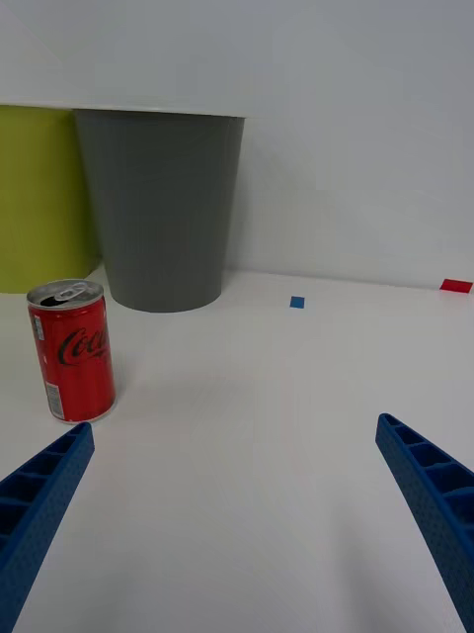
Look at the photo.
Question: How far from the camera would you say the can at x=71, y=349 is?
Answer: 10.7 inches

Question: How far from the camera would you say the spot at pixel x=101, y=116 is?
Answer: 14.8 inches

Question: How far from the camera would you say the spot at pixel x=307, y=366 is?
Answer: 15.7 inches

Question: How far from the camera would you say the spot at pixel x=31, y=199 is?
Answer: 18.5 inches

Question: How far from the camera would you say the spot at pixel x=57, y=330 is?
Answer: 10.4 inches

Question: How far from the camera would you say the spot at pixel x=32, y=618 is?
Answer: 7.3 inches

Question: Give the depth of the spot at pixel x=260, y=73 relative to the camera.
Answer: 20.2 inches

